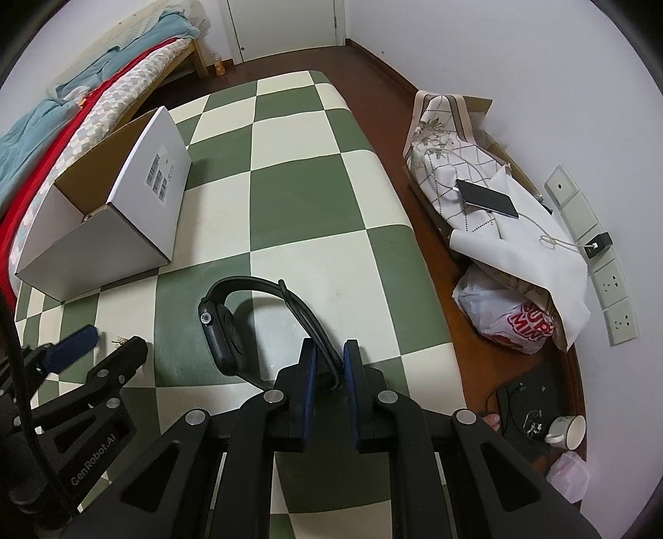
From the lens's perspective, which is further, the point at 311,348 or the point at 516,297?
the point at 516,297

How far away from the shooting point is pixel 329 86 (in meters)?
0.251

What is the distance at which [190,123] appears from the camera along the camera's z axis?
0.794ft

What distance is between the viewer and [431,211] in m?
0.580

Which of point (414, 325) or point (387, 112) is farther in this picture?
point (387, 112)

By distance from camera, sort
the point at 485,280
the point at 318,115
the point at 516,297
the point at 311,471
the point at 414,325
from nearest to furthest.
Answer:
the point at 311,471 < the point at 414,325 < the point at 318,115 < the point at 516,297 < the point at 485,280

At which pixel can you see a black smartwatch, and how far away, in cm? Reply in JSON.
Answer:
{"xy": [232, 328], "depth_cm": 12.3}

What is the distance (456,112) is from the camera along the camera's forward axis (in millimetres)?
490

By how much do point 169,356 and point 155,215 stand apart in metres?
0.094

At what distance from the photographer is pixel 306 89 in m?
0.250

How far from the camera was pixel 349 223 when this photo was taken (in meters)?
0.163

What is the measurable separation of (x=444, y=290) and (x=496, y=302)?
0.510ft

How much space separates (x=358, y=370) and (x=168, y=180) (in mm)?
189

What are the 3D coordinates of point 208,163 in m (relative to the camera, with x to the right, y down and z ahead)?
(-0.113, -0.110, 0.200)

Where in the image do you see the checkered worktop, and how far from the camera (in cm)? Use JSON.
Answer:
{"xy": [290, 199], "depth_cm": 17.4}

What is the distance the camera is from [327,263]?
0.152 m

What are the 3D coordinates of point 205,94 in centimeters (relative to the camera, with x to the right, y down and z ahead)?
(-82.5, -124.4, 120.5)

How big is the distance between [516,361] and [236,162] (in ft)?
2.317

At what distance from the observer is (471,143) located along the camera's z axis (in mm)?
566
